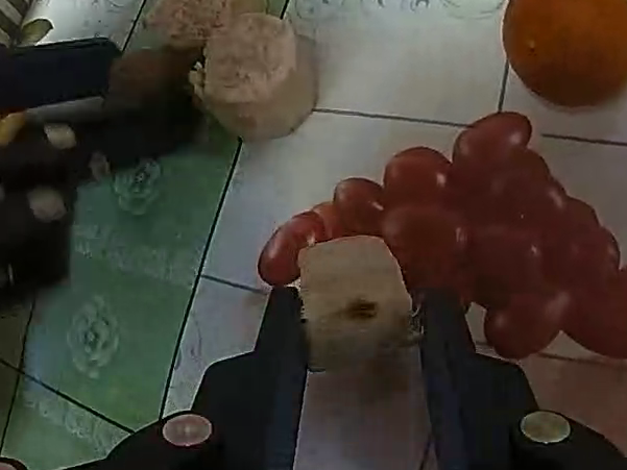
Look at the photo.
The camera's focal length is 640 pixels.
1. Starting at the beige fruit chunk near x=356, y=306 in the picture, which direction, right or left, leads horizontally to the orange near x=571, y=20?
right
2. Looking at this photo, which side of the beige fruit chunk holds the orange near x=571, y=20, right or left?
right
